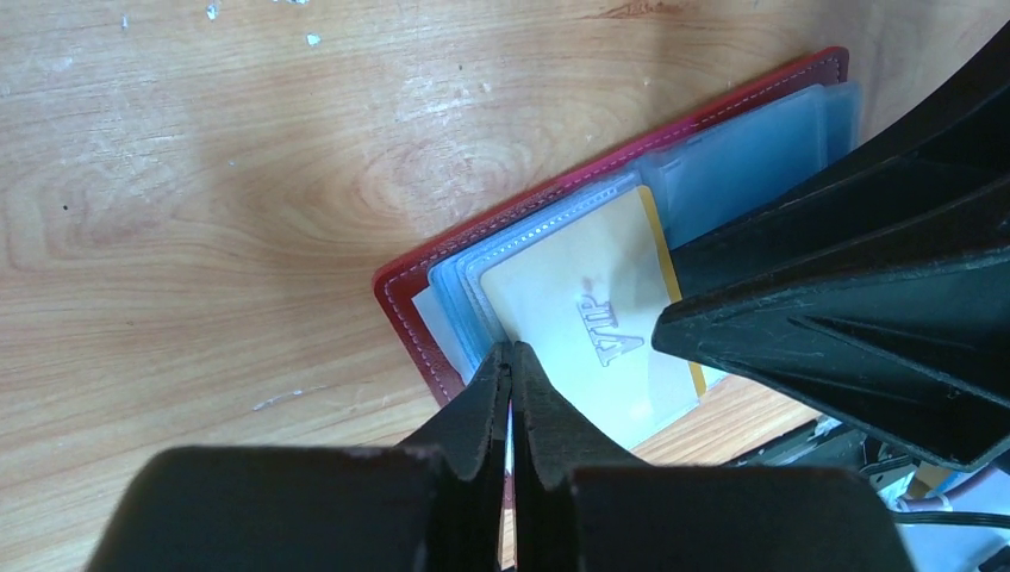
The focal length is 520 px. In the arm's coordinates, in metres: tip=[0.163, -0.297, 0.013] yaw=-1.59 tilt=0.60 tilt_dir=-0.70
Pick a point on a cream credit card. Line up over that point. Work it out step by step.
Cream credit card: pixel (584, 299)
Where the gripper would land: (497, 335)
Gap right in the picture ~ 0.022 m
Gap up in the picture ~ 0.014 m
Picture right, in the arm's axes = (cos(yaw), sin(yaw)) = (cos(-1.59), sin(-1.59)) = (-0.019, -1.000)
Picture up, in the arm's axes = (-sin(yaw), cos(yaw)) = (1.000, -0.019)
Move = gap right * picture right + gap up * picture up = 0.022 * (-0.019, -1.000) + 0.014 * (1.000, -0.019) = (0.014, -0.022) m
Target = tip + move = (0.163, -0.297) + (0.014, -0.022) = (0.177, -0.319) m
Length of the move = sqrt(0.014**2 + (-0.022)**2) = 0.026 m
Already lined up (within 0.02 m)? 0.026 >= 0.02, so no
